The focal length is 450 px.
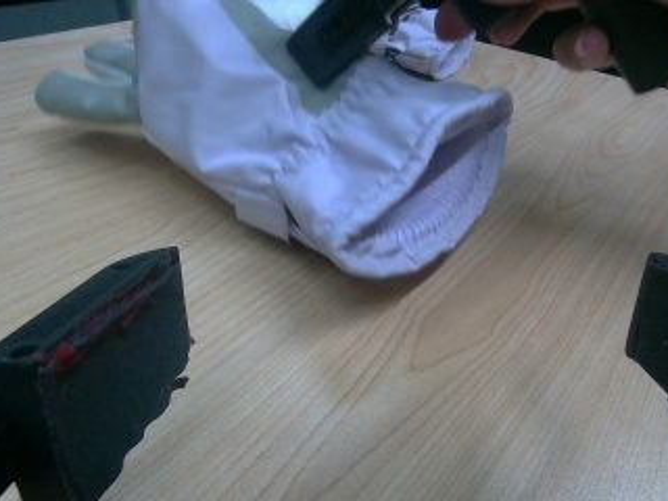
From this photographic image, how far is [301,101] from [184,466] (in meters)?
0.135

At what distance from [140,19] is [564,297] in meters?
0.212

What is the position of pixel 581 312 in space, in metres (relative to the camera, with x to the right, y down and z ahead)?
(0.097, 0.024, 0.170)

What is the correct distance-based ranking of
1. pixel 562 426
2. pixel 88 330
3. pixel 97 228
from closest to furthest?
pixel 88 330 → pixel 562 426 → pixel 97 228

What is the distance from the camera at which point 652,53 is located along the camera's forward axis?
0.156 m

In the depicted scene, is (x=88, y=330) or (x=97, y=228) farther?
(x=97, y=228)

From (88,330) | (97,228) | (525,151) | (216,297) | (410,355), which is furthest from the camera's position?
(525,151)

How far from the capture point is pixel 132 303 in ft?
0.239

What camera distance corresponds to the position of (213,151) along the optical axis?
19.3 centimetres

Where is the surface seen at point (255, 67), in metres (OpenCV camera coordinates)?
(-0.031, -0.074, 0.185)

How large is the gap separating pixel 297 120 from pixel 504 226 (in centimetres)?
10.9

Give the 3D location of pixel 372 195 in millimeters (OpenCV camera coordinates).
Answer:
(14, -20, 161)

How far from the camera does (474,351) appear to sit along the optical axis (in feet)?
0.511

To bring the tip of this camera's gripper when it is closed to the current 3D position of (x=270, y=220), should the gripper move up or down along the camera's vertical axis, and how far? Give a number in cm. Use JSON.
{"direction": "up", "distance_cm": 2.0}

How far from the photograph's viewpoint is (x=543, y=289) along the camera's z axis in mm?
179

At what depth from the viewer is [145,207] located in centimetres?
22.4

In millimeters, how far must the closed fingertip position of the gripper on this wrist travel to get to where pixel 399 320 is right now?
59

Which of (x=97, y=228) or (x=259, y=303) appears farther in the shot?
(x=97, y=228)

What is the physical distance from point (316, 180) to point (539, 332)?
10.0cm

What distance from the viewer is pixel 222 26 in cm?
18.9

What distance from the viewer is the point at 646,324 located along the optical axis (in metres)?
0.081

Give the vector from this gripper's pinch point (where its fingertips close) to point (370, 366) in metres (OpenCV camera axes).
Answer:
(-0.005, 0.031, 0.040)

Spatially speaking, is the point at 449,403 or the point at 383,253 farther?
the point at 383,253

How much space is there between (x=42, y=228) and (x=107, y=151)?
73 mm

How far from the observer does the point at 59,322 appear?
64 millimetres

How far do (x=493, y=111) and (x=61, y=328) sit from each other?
17.0cm

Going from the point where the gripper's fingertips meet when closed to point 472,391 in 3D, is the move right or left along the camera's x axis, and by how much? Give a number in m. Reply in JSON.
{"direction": "right", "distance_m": 0.027}
